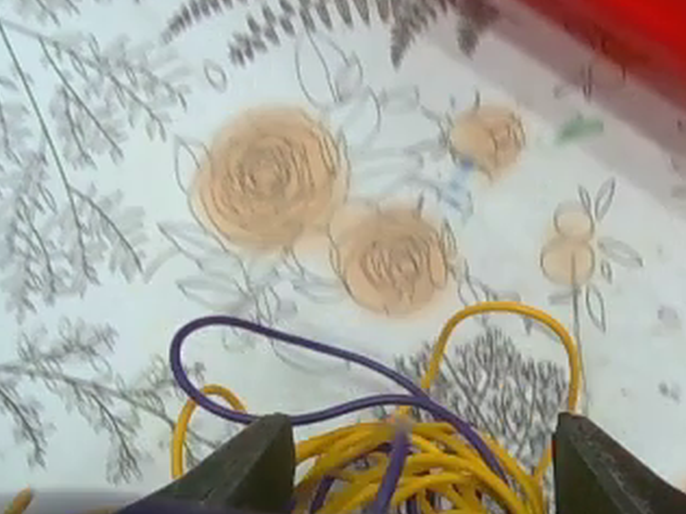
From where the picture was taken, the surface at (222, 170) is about 9.1 inches away.
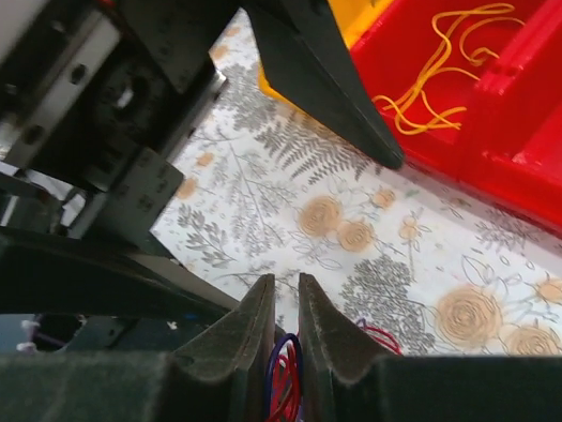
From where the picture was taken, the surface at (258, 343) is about 3.4 inches away.
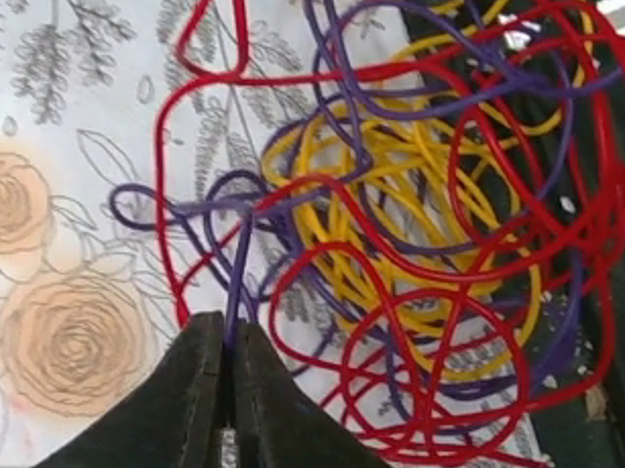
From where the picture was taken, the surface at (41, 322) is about 8.1 inches away.
